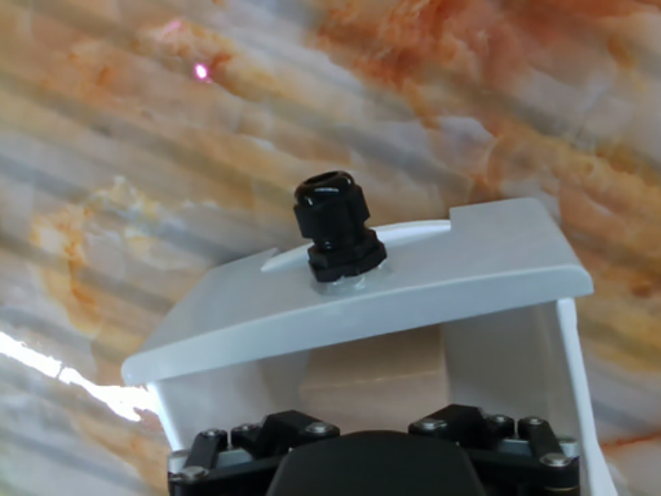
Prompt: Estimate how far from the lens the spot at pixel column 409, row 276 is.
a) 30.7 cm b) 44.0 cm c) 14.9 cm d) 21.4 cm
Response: d) 21.4 cm

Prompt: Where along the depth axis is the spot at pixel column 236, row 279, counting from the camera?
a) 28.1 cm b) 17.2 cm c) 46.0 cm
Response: a) 28.1 cm

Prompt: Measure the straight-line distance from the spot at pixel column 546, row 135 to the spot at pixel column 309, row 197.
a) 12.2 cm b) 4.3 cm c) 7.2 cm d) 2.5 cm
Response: a) 12.2 cm

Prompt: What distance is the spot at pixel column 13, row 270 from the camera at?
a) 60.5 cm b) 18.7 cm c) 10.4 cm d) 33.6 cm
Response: d) 33.6 cm

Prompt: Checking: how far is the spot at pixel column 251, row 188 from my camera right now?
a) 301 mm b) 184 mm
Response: a) 301 mm

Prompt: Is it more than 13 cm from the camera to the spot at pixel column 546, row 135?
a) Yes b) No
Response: a) Yes

